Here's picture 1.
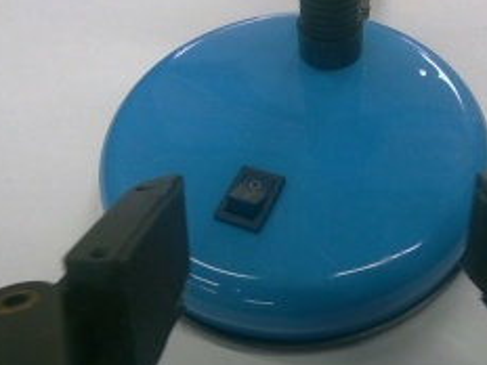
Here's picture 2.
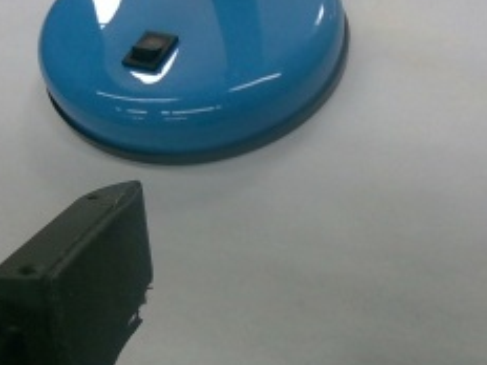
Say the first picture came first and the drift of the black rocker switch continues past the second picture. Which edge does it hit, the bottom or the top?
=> the top
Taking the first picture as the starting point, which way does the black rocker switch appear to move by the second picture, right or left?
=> left
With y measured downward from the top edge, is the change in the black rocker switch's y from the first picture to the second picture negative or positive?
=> negative
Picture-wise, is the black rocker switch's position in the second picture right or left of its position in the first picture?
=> left
